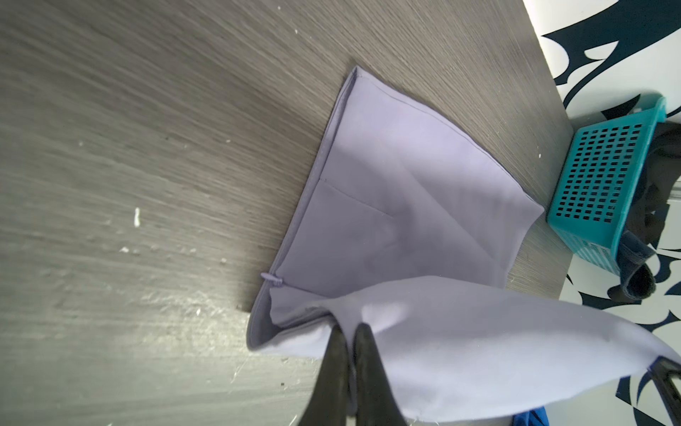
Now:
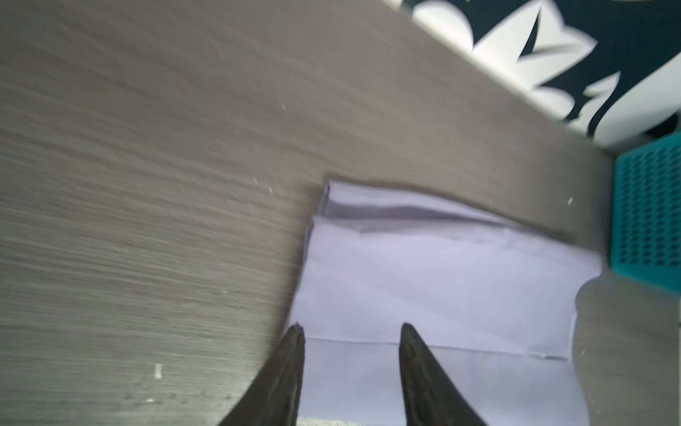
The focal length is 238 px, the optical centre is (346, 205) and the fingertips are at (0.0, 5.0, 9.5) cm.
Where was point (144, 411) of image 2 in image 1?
[116, 261]
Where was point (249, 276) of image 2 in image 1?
[260, 132]
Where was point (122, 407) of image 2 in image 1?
[86, 250]
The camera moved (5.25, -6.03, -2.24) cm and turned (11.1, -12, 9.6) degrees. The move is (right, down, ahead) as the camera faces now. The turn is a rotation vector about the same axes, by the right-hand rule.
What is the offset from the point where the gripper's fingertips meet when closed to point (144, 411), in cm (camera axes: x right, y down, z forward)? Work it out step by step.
In image 1: (116, 261)
Lens distortion: small, but non-square pixels can throw off triangulation
Depth ~ 16.5 cm
Right of the camera ~ -14.0 cm
Down from the camera ~ 13.4 cm
From the fingertips = (right, down, depth) - fingertips = (-14.0, 13.4, 16.5) - (0.0, 5.0, 9.5) = (-14.0, 8.4, 7.0) cm
Between the fingers? no
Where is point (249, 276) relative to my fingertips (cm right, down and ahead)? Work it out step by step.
In image 1: (260, 132)
Lens distortion: small, but non-square pixels can throw off triangulation
Depth ~ 19.5 cm
Right of the camera ~ -7.9 cm
Down from the camera ~ 5.5 cm
From the fingertips = (right, down, depth) - fingertips = (-7.9, 5.5, 19.5) - (0.0, 5.0, 9.5) = (-7.9, 0.5, 10.0) cm
Between the fingers? no
